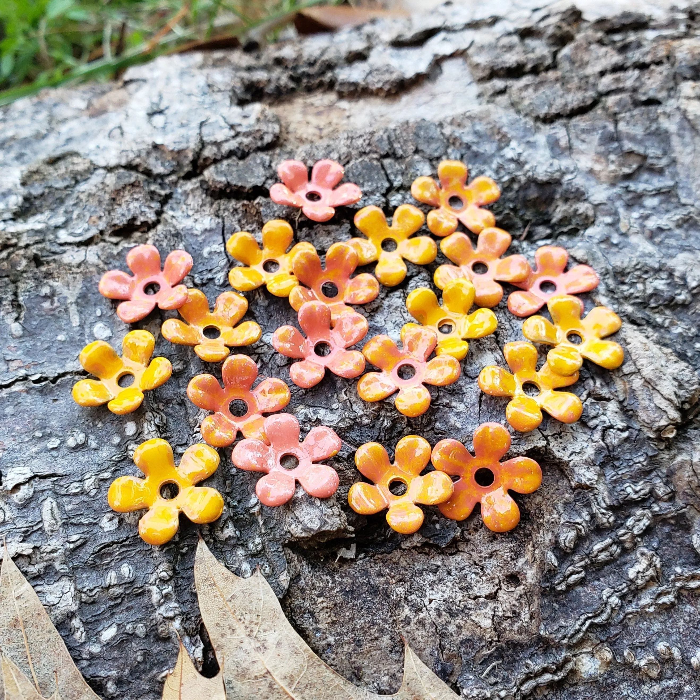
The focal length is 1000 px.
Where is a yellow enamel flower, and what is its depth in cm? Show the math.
Pixel: (120, 372)
Opposite edges: (73, 395), (164, 357)
Apparent size = √((164 − 73)² + (395 − 357)²) = 99 px
True size ≈ 1.5 cm
Depth = focal length × true size / apparent size = 1000 × 1.5 / 99 = 15.2 cm
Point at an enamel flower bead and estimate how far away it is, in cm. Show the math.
Pixel: (167, 483)
Opposite edges: (112, 509), (218, 465)
Apparent size = √((218 − 112)² + (509 − 465)²) = 115 px
True size ≈ 1.6 cm
Depth = focal length × true size / apparent size = 1000 × 1.6 / 115 = 13.9 cm
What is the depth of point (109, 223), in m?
0.17
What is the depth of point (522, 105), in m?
0.18
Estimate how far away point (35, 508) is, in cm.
14.5
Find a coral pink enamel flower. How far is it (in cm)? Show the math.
Pixel: (293, 452)
Opposite edges: (231, 455), (336, 472)
Apparent size = √((336 − 231)² + (472 − 455)²) = 106 px
True size ≈ 1.6 cm
Depth = focal length × true size / apparent size = 1000 × 1.6 / 106 = 15.1 cm
